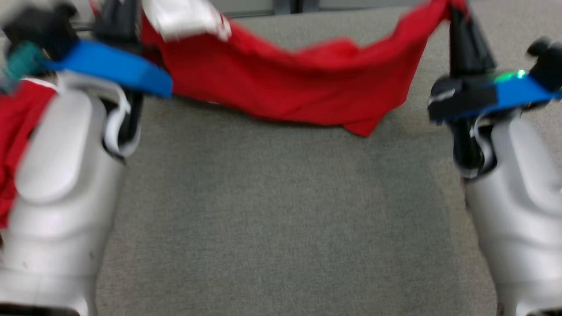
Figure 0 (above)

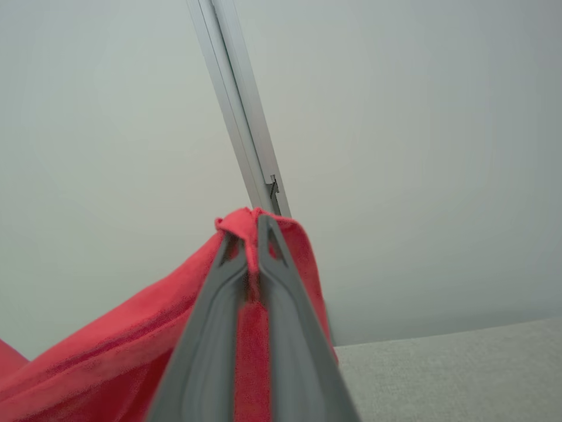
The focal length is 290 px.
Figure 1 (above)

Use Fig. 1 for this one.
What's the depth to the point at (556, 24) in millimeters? Around 377 mm.
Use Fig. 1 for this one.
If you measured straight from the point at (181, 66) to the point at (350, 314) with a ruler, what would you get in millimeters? The distance is about 559 mm.
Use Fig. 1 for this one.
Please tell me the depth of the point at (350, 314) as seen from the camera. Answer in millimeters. 595 mm from the camera.
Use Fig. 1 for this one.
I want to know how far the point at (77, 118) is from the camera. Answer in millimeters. Roughly 509 mm.
